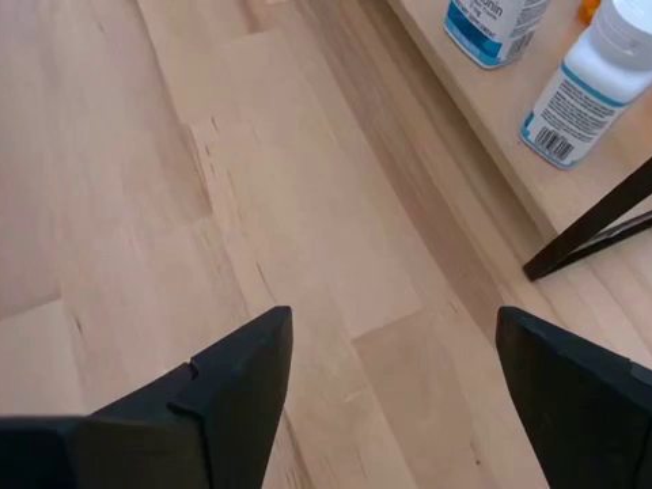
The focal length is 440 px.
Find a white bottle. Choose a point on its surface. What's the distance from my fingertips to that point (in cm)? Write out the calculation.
Where the fingertips would meet: at (401, 320), depth ~ 10.9 cm
White bottle: at (643, 31), depth ~ 17.6 cm
Ahead = object depth - fingertip depth = 17.6 - 10.9 = 6.7 cm
Right of the fingertips ~ 10.4 cm
Down from the fingertips ~ -10.5 cm
Total distance = sqrt(ahead**2 + right**2 + down**2) = sqrt(6.7**2 + 10.4**2 + (-10.5)**2) = 16.2 cm
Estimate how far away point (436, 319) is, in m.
0.253
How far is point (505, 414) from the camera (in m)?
0.235
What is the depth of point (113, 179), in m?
0.277
